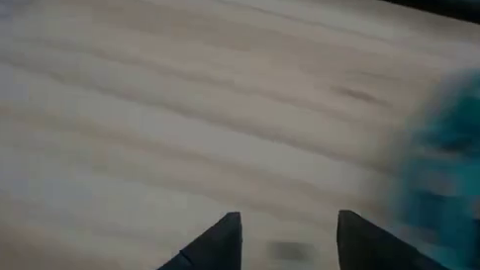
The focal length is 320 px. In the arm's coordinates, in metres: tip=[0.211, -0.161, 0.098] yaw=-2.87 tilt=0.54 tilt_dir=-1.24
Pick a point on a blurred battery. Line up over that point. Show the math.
Blurred battery: at (291, 251)
Where the gripper would land: (274, 225)
Error right in the picture ≈ 0.011 m
Error up in the picture ≈ -0.018 m
Picture right, in the arm's axes = (cos(yaw), sin(yaw)) = (cos(-2.87), sin(-2.87)) = (-0.963, -0.268)
Picture up, in the arm's axes = (-sin(yaw), cos(yaw)) = (0.268, -0.963)
Move = error right * picture right + error up * picture up = 0.011 * (-0.963, -0.268) + (-0.018) * (0.268, -0.963) = (-0.015, 0.014) m
Target = tip + move = (0.211, -0.161) + (-0.015, 0.014) = (0.196, -0.147) m
Distance to move = sqrt((-0.015)^2 + 0.014^2) = 0.021 m
Lined up before moving (within 0.02 m)? 0.021 >= 0.02, so no
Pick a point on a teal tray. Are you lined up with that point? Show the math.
Teal tray: at (478, 207)
Where the gripper would land: (274, 225)
Error right in the picture ≈ 0.135 m
Error up in the picture ≈ 0.012 m
Picture right, in the arm's axes = (cos(yaw), sin(yaw)) = (cos(-2.87), sin(-2.87)) = (-0.963, -0.268)
Picture up, in the arm's axes = (-sin(yaw), cos(yaw)) = (0.268, -0.963)
Move = error right * picture right + error up * picture up = 0.135 * (-0.963, -0.268) + 0.012 * (0.268, -0.963) = (-0.127, -0.048) m
Target = tip + move = (0.211, -0.161) + (-0.127, -0.048) = (0.084, -0.209) m
Distance to move = sqrt((-0.127)^2 + (-0.048)^2) = 0.136 m
Lined up (within 0.02 m)? 0.136 >= 0.02, so no
